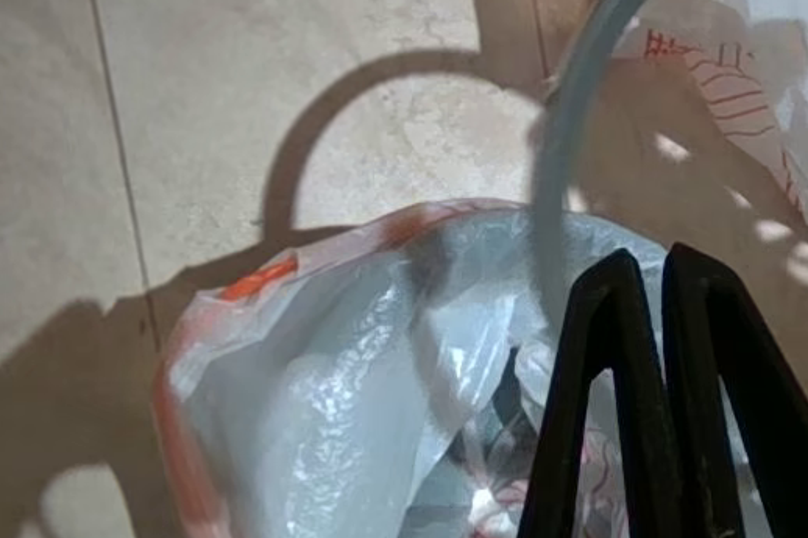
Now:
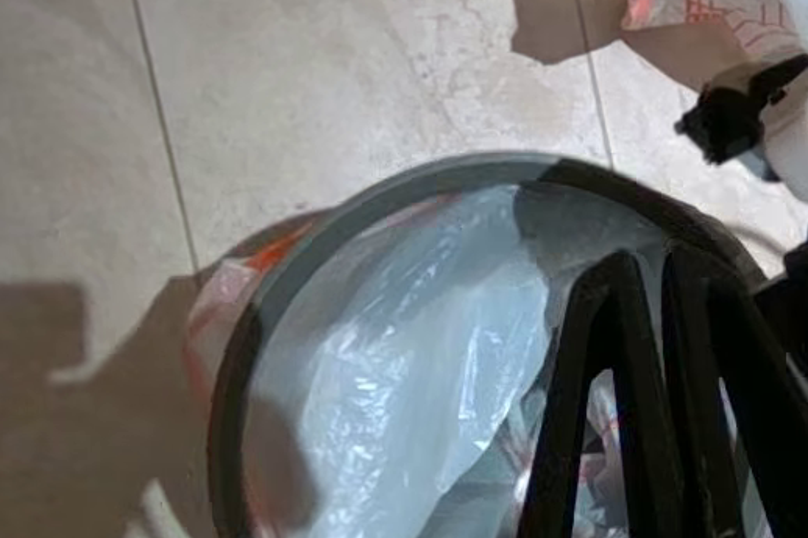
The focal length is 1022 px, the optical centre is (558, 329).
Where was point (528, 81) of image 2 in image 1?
[487, 108]
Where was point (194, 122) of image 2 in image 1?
[150, 132]
